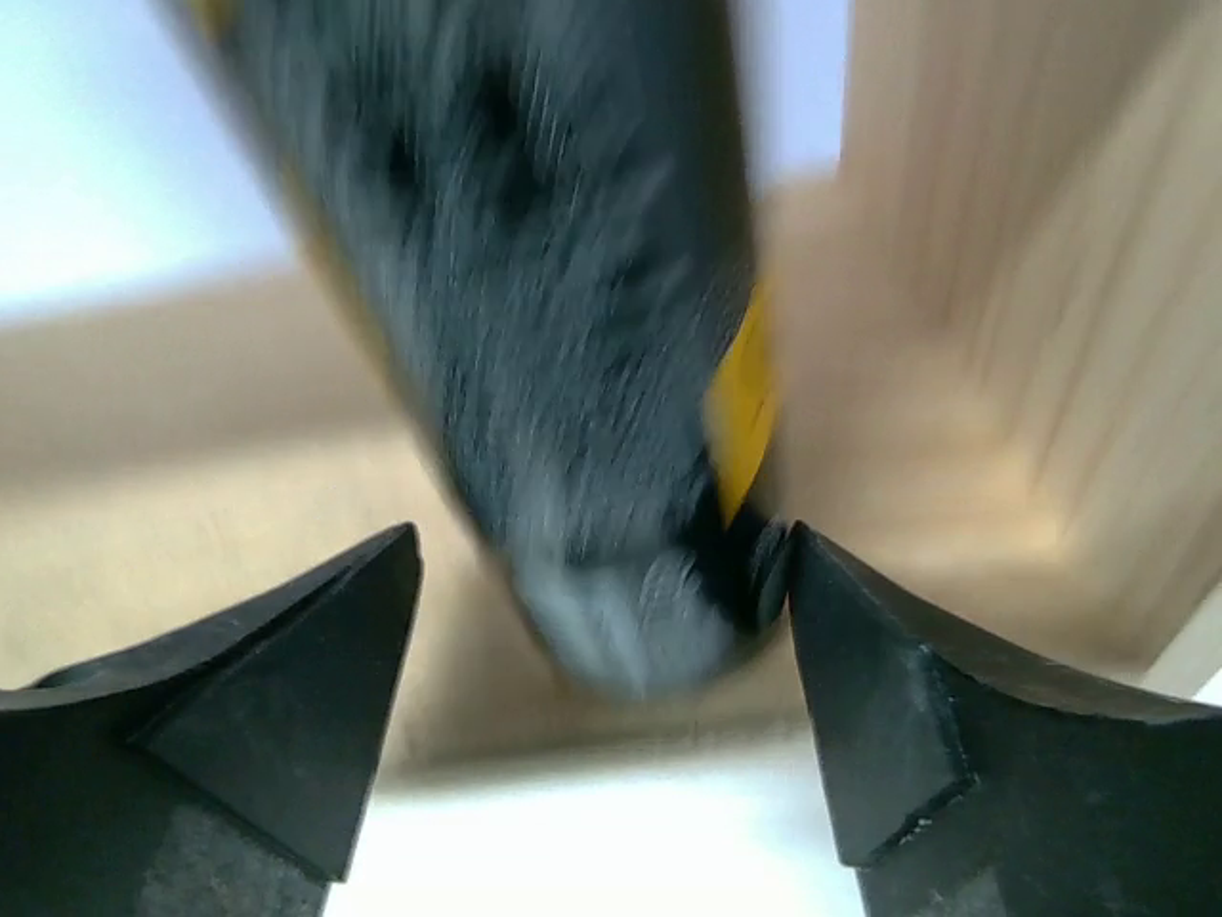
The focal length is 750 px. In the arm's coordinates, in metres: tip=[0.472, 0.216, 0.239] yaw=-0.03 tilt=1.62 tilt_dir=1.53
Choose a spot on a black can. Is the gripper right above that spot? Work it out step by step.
Black can: at (554, 325)
Going straight down, the gripper lands at: (615, 594)
Error right in the image ≈ 0.010 m (as if seen from straight overhead; perspective puts the point's pixel left of the landing spot)
Error up in the image ≈ -0.023 m (as if seen from straight overhead; perspective puts the point's pixel above the landing spot)
Image right, in the arm's axes = (cos(yaw), sin(yaw)) = (cos(-0.03), sin(-0.03)) = (1.000, -0.030)
Image up, in the arm's axes = (-sin(yaw), cos(yaw)) = (0.030, 1.000)
Move = error right · image right + error up · image up = 0.010 · (1.000, -0.030) + (-0.023) · (0.030, 1.000) = (0.009, -0.023) m
New position = tip + move = (0.472, 0.216) + (0.009, -0.023) = (0.481, 0.193) m
Distance to move = √(0.009² + (-0.023)²) = 0.025 m
Lined up (within 0.02 m)? 0.025 ≥ 0.02, so no
